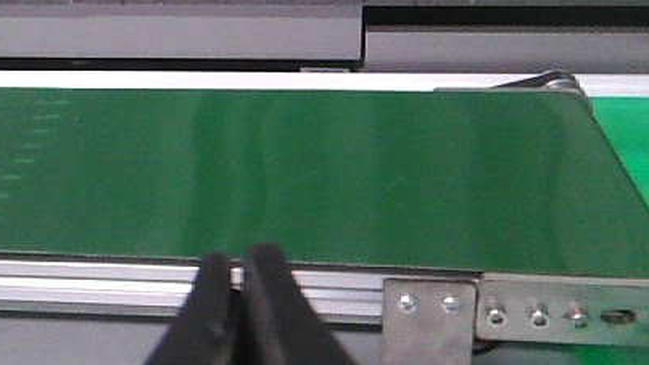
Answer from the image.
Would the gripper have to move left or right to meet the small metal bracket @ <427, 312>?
right

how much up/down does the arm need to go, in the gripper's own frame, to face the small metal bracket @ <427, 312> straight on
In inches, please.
4.2 down

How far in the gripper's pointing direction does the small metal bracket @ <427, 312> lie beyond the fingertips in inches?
5.7

